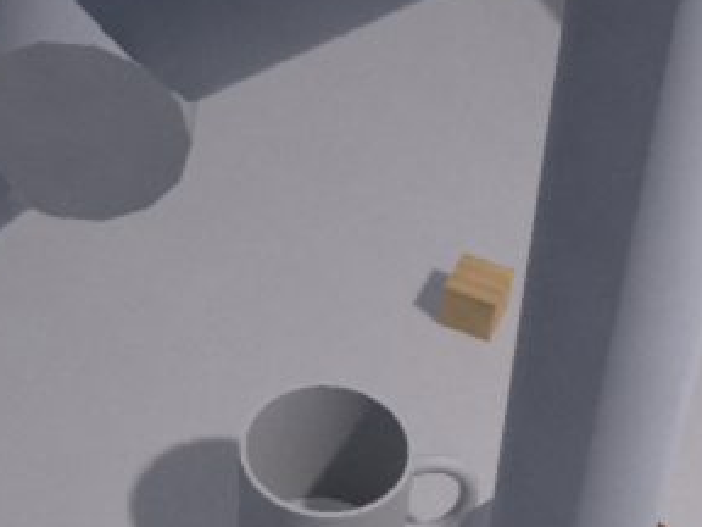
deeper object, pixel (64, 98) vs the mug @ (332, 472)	the mug @ (332, 472)
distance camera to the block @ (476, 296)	44.5 in
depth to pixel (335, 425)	39.8 in
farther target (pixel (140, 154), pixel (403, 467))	pixel (403, 467)
